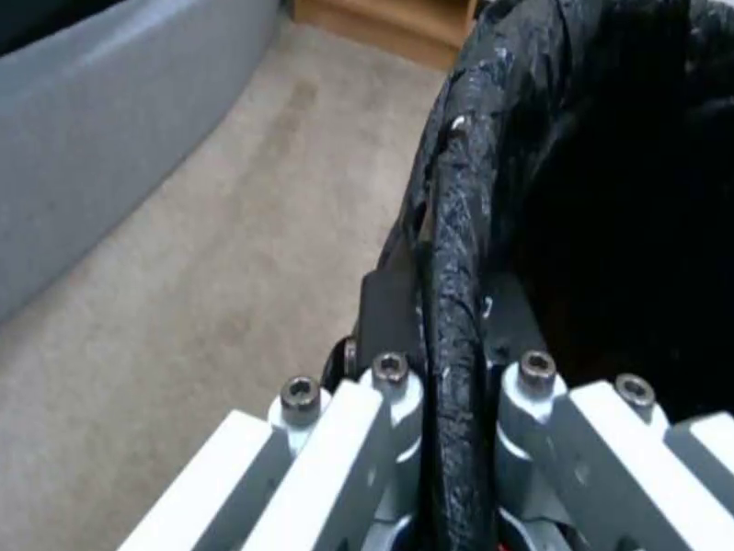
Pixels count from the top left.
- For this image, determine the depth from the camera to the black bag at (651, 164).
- 18.4 centimetres
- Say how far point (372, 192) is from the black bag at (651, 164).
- 57.4 centimetres
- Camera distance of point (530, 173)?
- 14.7 centimetres
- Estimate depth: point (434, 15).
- 103.9 centimetres
